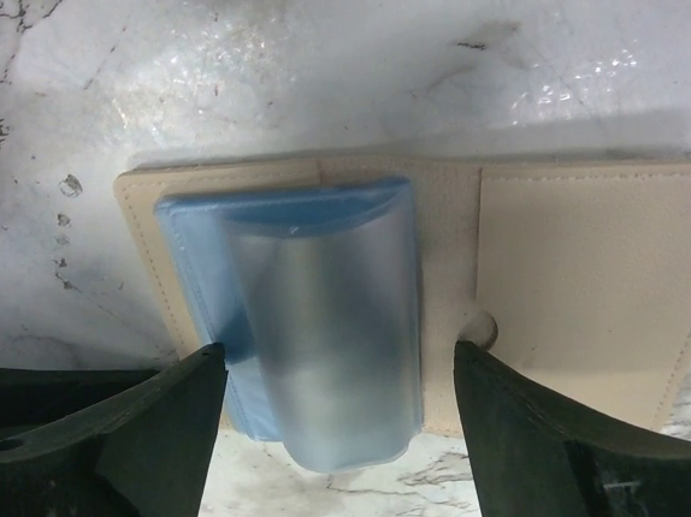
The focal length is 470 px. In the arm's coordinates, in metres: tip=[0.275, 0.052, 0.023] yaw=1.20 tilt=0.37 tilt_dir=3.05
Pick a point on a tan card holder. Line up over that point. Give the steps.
Tan card holder: pixel (597, 263)
Where the gripper would land: (338, 353)
Offset right in the picture ≈ 0.075 m
Offset up in the picture ≈ 0.031 m
Picture right, in the arm's axes = (cos(yaw), sin(yaw)) = (cos(1.20), sin(1.20)) = (0.362, 0.932)
Picture up, in the arm's axes = (-sin(yaw), cos(yaw)) = (-0.932, 0.362)
Move = offset right × picture right + offset up × picture up = 0.075 × (0.362, 0.932) + 0.031 × (-0.932, 0.362) = (-0.002, 0.081) m
Goal = tip + move = (0.275, 0.052) + (-0.002, 0.081) = (0.273, 0.133) m
Length of the move = √((-0.002)² + 0.081²) = 0.081 m
Lined up before moving (within 0.02 m)? 0.081 ≥ 0.02, so no
